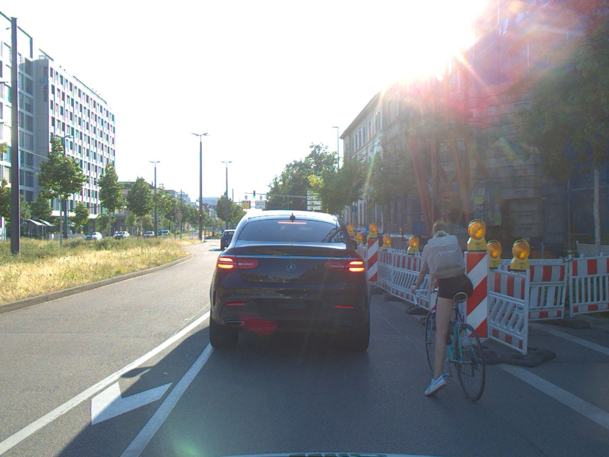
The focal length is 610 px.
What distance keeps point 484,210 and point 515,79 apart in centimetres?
364

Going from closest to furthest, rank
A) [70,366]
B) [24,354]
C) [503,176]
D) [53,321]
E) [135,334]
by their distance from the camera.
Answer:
[70,366] < [24,354] < [135,334] < [53,321] < [503,176]

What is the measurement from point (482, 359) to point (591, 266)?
18.8 feet

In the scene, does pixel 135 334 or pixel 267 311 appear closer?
pixel 267 311

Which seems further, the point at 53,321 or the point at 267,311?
the point at 53,321

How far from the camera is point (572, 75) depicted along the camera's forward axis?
11567 mm

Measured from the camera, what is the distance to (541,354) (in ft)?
24.1

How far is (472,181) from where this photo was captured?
17.2 m

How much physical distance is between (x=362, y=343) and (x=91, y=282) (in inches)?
371

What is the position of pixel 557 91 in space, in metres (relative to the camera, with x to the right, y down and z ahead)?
(5.31, -2.73, 12.89)

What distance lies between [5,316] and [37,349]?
320 centimetres

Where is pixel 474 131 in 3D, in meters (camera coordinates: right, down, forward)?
(4.73, -2.56, 17.07)

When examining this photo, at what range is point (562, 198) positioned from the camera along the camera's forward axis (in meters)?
17.7

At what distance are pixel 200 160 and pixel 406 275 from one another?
207 ft

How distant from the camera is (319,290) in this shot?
7018 millimetres

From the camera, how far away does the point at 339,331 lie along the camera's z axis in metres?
7.93

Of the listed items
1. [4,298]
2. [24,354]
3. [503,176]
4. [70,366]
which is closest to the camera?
[70,366]

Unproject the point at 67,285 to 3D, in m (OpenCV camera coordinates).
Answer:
(-5.39, 1.22, 14.03)

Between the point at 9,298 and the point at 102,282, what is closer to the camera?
the point at 9,298

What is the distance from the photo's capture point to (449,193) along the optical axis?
16.0 meters

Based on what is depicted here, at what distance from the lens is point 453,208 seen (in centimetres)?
1589

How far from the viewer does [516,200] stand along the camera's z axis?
16525mm

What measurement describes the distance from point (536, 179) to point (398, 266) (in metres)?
5.17
